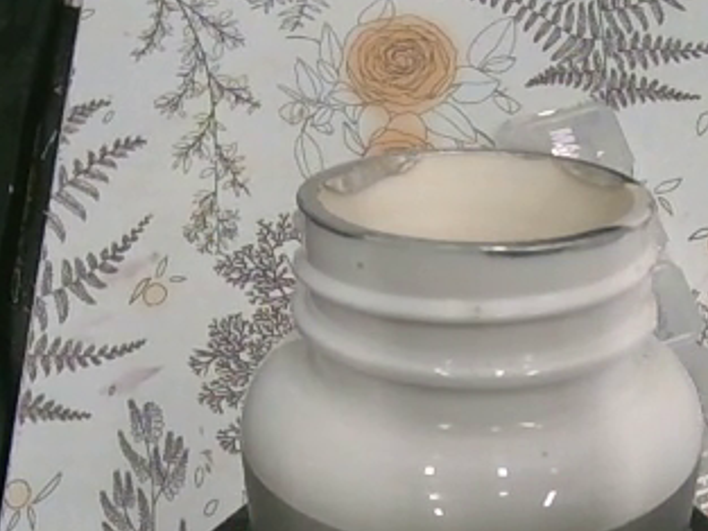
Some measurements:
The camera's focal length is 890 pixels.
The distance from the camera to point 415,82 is 32 cm.
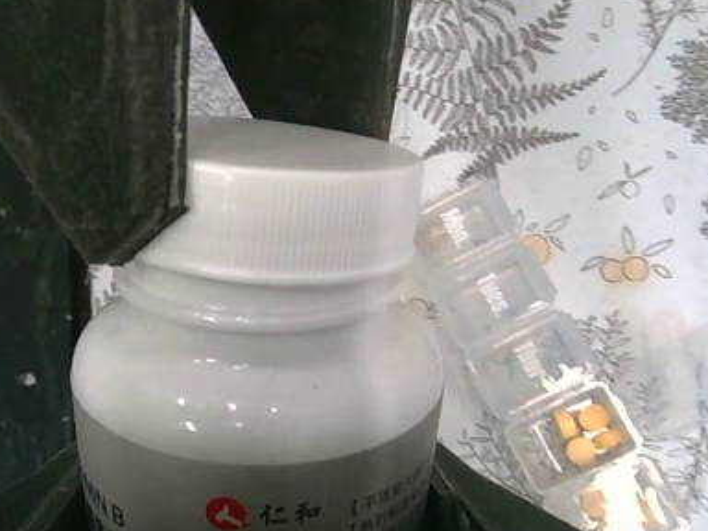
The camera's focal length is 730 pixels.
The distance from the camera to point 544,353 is 26 cm.
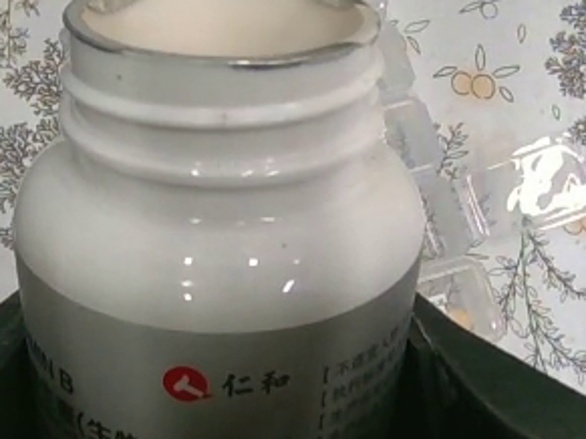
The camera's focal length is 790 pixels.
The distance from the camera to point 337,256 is 8 cm.
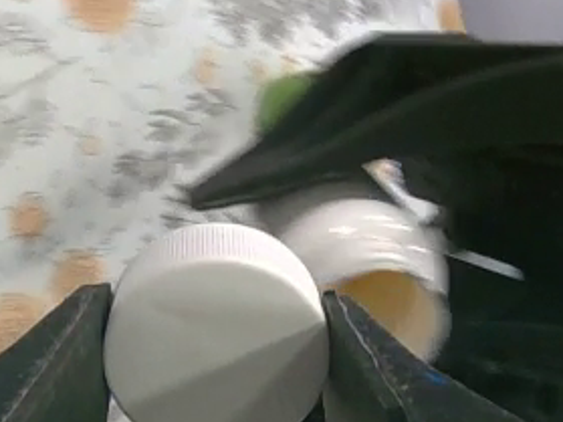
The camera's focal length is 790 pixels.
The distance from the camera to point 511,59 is 21 cm.
